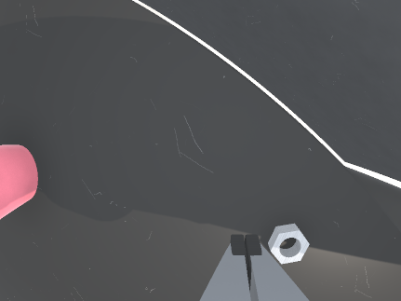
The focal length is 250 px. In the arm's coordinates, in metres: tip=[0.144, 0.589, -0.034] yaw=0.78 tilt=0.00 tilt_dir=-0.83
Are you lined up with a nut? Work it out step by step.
Nut: at (290, 252)
Where the gripper would land: (240, 222)
Error right in the image ≈ 0.040 m
Error up in the image ≈ -0.022 m
Image right, in the arm's axes = (cos(yaw), sin(yaw)) = (cos(0.78), sin(0.78)) = (0.711, 0.703)
Image up, in the arm's axes = (-sin(yaw), cos(yaw)) = (-0.703, 0.711)
Move = error right × image right + error up × image up = 0.040 × (0.711, 0.703) + (-0.022) × (-0.703, 0.711) = (0.044, 0.012) m
New position = tip + move = (0.144, 0.589) + (0.044, 0.012) = (0.188, 0.601) m
Length of the move = √(0.044² + 0.012²) = 0.046 m
Lined up (within 0.02 m)? 0.046 ≥ 0.02, so no
